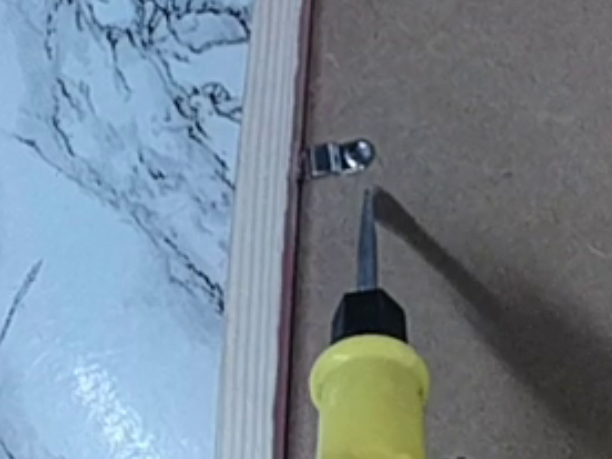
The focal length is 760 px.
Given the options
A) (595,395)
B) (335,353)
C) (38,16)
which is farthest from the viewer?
(38,16)

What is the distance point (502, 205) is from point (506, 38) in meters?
0.044

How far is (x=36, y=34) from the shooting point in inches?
9.69

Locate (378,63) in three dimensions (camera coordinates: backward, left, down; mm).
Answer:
(-194, -19, -43)

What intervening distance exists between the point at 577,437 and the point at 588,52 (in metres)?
0.093

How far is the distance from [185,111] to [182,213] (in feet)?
0.102

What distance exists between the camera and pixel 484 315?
170 millimetres

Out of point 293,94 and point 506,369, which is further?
point 293,94

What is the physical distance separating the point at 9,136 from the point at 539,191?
0.543ft

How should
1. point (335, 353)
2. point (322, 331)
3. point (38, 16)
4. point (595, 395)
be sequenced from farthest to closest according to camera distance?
1. point (38, 16)
2. point (322, 331)
3. point (595, 395)
4. point (335, 353)

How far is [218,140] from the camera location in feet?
0.698

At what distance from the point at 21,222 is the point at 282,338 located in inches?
3.76

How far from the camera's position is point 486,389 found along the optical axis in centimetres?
16.5

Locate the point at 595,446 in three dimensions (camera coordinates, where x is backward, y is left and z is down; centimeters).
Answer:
(-15.5, -6.2, 4.9)

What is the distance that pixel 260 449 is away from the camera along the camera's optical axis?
18.4cm

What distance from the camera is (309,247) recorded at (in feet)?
0.612

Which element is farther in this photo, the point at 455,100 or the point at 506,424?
the point at 455,100

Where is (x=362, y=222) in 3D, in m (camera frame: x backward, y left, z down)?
(-0.177, -0.013, -0.002)

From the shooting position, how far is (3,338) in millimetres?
216

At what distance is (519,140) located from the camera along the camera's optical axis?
0.177 metres

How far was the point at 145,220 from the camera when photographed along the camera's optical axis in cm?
21.3

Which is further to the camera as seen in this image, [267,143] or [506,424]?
[267,143]

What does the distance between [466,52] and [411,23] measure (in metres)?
0.018
